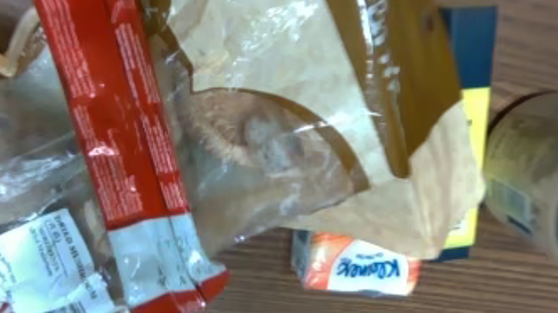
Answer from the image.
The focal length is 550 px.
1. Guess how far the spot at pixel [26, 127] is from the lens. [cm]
16.9 cm.
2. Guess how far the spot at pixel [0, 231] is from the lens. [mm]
175 mm.
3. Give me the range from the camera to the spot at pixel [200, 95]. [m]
Close to 0.173 m.
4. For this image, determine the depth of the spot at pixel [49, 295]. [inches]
Maybe 7.2 in.
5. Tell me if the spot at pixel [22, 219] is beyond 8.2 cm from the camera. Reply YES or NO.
YES
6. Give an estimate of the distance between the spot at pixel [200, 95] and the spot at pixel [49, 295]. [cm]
roughly 8.6 cm
